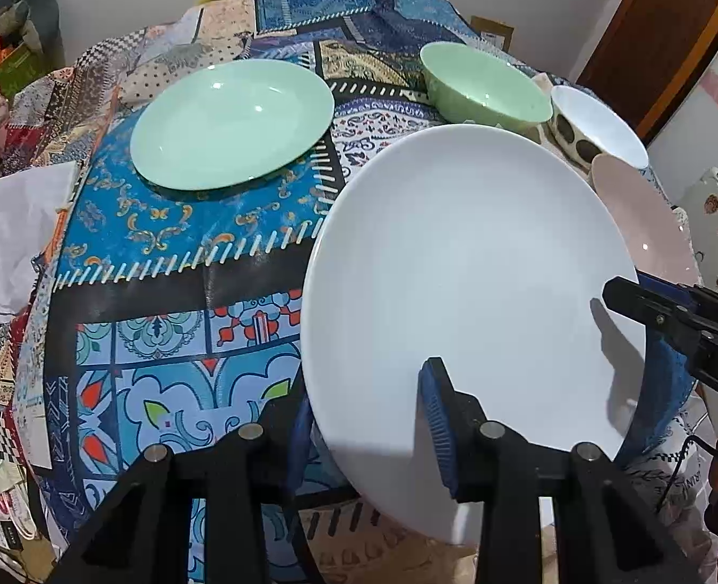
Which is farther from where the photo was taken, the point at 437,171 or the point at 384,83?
the point at 384,83

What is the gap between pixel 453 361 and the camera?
0.428 feet

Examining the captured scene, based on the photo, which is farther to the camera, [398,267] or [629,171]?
[629,171]

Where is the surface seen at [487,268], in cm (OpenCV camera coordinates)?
(6.0, -1.1, 14.6)

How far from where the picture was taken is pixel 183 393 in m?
0.16

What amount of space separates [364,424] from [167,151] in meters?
0.26

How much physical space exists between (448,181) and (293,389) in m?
0.11

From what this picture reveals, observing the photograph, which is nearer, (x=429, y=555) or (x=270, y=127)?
(x=429, y=555)

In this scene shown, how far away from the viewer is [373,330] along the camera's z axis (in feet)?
0.39

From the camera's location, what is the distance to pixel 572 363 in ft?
0.47

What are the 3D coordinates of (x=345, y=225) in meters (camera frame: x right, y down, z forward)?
(-0.005, -0.024, 0.117)

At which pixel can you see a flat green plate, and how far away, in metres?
[232,121], 0.247 metres

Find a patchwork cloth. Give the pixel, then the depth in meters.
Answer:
[169,271], 0.186 meters

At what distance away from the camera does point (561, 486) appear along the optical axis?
0.06 meters

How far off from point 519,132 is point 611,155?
9.3cm

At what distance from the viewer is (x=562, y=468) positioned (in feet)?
0.20

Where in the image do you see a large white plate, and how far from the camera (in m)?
(469, 271), 0.142 m

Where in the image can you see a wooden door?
[682, 20]

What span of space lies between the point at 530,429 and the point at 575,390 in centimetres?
3.7

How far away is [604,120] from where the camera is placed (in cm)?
29.6

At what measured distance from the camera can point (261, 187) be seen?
216 mm
